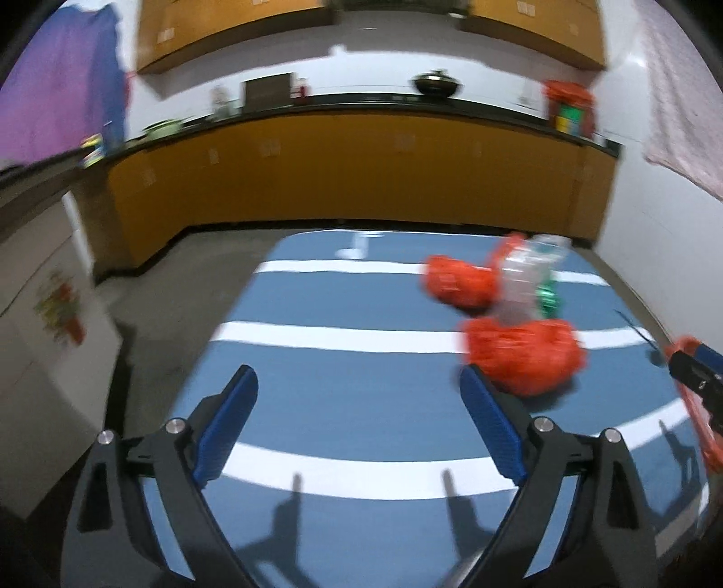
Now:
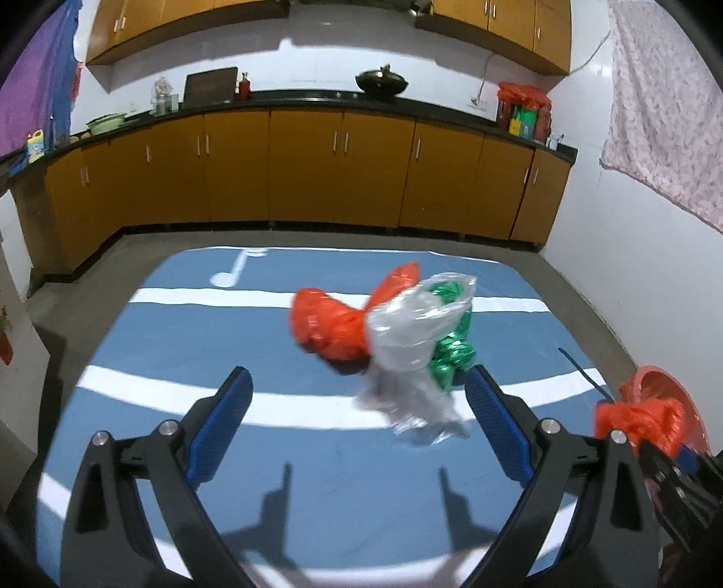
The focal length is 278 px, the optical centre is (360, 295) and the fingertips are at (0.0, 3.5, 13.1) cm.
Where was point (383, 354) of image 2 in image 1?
[513, 289]
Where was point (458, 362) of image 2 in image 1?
[550, 306]
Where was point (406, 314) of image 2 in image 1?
[527, 260]
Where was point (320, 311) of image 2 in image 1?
[455, 271]
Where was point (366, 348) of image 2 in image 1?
[492, 294]
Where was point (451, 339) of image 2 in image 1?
[545, 291]
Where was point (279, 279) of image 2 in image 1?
[401, 254]
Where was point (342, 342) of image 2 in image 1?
[475, 291]
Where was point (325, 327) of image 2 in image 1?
[461, 281]
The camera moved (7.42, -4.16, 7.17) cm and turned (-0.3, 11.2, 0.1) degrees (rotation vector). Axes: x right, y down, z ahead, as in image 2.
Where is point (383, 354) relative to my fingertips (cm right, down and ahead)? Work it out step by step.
Same point in image 1: (513, 289)
Lens distortion: large, but it has little effect on this depth
Corrected for the turn = (513, 289) rotated by (0.3, -11.2, -0.1) degrees = (448, 288)
Parallax in y = 288 - 354 = -66 px
Pixels from centre = 288 - 295 = -7 px
Depth = (focal length * move down - pixels from centre * move ahead) / parallax = (278 * (-4.16) - (-7) * 7.17) / (-66) = (-1156.48 - (-50.19)) / (-66) = -1106.29 / (-66) = 16.8 cm
Right of the camera = (x - centre x) * depth / focal length = (383 - 360) * 16.8 / 278 = 1.4 cm
Down from the camera = (y - centre y) * depth / focal length = (354 - 295) * 16.8 / 278 = 3.6 cm
Offset = (right, down, depth) - fingertips = (1.4, 3.6, 16.8) - (0.0, 3.5, 13.1) = (1.4, 0.1, 3.7) cm
Between the fingers? no
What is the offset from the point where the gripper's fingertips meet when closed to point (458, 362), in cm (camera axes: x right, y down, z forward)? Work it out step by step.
Same point in image 1: (550, 306)
Lens distortion: large, but it has little effect on this depth
Corrected for the turn = (550, 306) rotated by (0.3, -11.2, -0.1) degrees = (479, 303)
Parallax in y = 303 - 362 = -59 px
Pixels from centre = 303 - 295 = 8 px
Depth = (focal length * move down - pixels from centre * move ahead) / parallax = (278 * (-4.16) - 8 * 7.17) / (-59) = (-1156.48 - 57.36) / (-59) = -1213.84 / (-59) = 20.6 cm
Right of the camera: about 7.8 cm
Down from the camera: about 5.3 cm
Offset = (right, down, depth) - fingertips = (7.8, 5.3, 20.6) - (0.0, 3.5, 13.1) = (7.8, 1.8, 7.5) cm
Between the fingers? no
